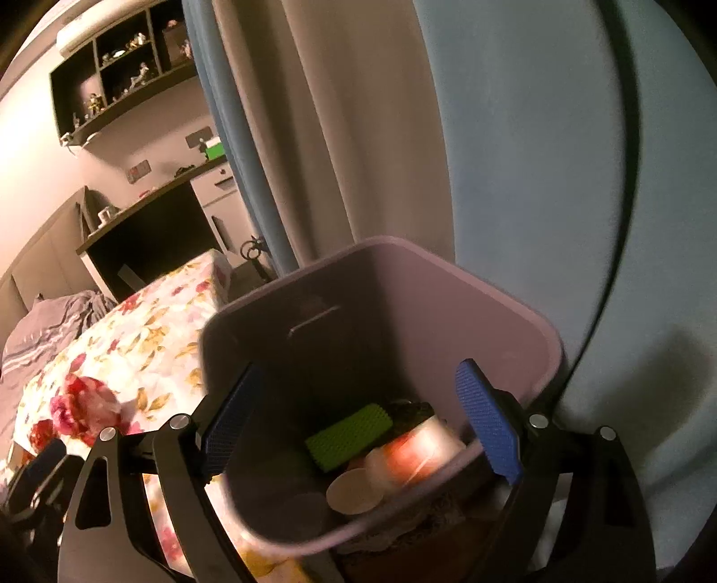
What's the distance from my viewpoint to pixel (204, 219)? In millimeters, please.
1183 millimeters
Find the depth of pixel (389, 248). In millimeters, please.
296 millimeters
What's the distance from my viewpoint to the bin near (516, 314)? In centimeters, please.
18 centimeters
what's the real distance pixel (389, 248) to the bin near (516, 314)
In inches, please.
6 inches
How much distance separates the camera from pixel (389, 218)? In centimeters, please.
28 centimeters
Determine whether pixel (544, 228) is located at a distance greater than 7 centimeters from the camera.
yes
